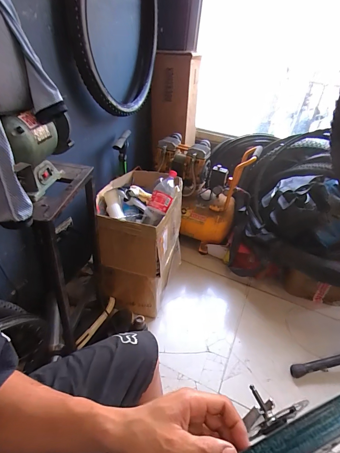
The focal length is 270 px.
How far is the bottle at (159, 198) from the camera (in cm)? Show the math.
Edge pixels: (173, 170), (151, 225)
Actual size ≈ 24.3 cm
Size in the image = √((173 - 151)² + (225 - 170)²) = 59 px
Distance = focal length · actual size / size in the image = 270 · 24.3 / 59 = 111.2 cm
